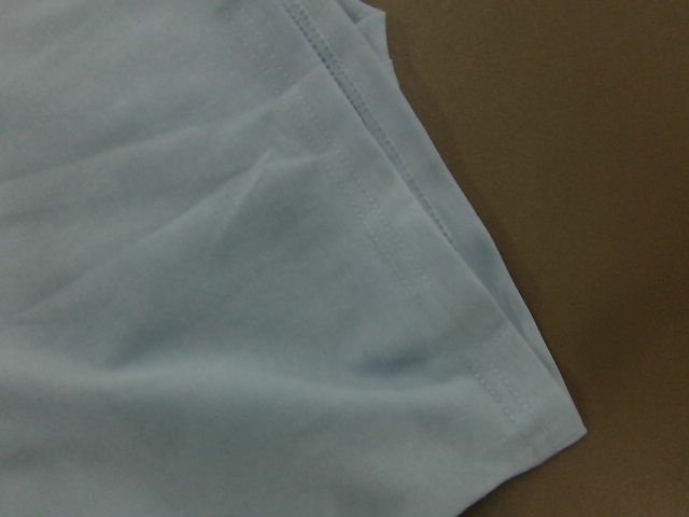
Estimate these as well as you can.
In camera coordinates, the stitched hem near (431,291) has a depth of 6.8 inches.
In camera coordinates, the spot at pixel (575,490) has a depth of 6.5 inches.
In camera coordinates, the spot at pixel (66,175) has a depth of 7.0 inches.
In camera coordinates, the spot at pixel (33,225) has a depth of 7.0 inches.
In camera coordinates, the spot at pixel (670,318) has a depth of 6.7 inches.
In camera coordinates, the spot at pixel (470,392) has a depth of 6.6 inches.
